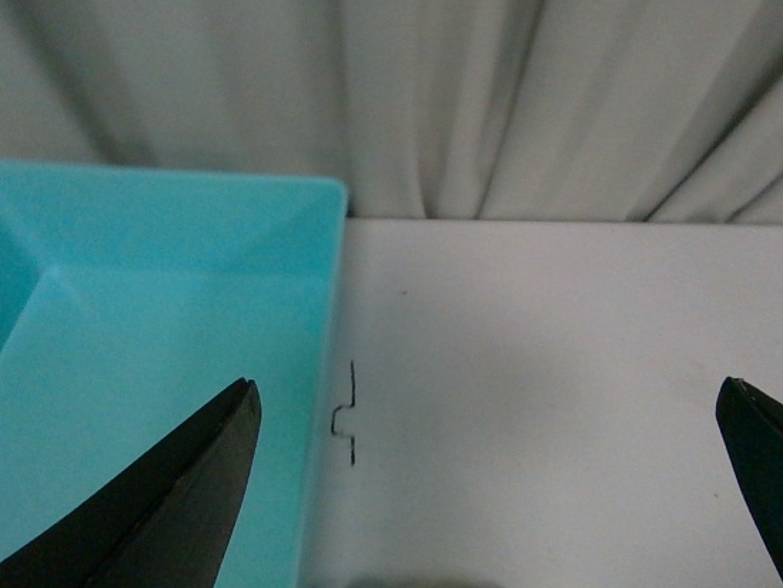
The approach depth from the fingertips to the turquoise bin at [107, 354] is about 23.1cm.
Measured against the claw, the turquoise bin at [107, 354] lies left.
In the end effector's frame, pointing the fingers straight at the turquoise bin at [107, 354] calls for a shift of 23.1cm left and 18.1cm down.
